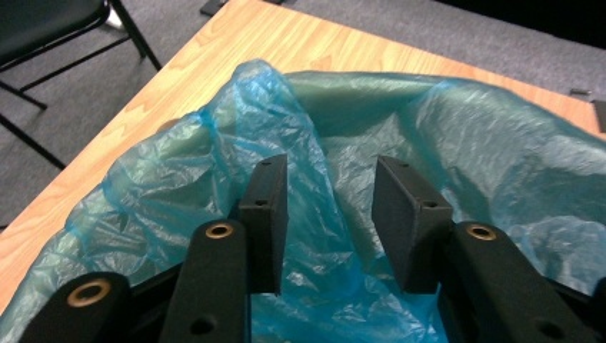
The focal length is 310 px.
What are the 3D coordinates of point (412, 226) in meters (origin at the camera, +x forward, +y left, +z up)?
(0.076, -0.027, -0.013)

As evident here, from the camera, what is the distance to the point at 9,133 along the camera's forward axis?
1.13 metres

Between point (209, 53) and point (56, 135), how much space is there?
104.7 cm

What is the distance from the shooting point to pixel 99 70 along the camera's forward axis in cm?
125.3

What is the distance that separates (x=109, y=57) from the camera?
1.28m

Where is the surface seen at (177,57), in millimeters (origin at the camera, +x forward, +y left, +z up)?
(412, 167, 152)

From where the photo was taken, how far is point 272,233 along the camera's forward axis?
0.244 feet

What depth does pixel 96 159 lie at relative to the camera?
34.3 cm

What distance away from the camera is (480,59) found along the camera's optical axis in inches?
46.55

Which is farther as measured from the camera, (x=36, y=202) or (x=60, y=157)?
(x=60, y=157)

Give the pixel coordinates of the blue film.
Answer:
(286, 122)

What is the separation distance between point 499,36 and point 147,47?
1294 mm

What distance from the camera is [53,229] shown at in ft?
1.01

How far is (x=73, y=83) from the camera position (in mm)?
1228

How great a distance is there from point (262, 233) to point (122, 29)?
157.1cm

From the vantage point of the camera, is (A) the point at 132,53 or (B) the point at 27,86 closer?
(B) the point at 27,86

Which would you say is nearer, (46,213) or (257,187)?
(257,187)

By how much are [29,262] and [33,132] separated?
113.2 centimetres
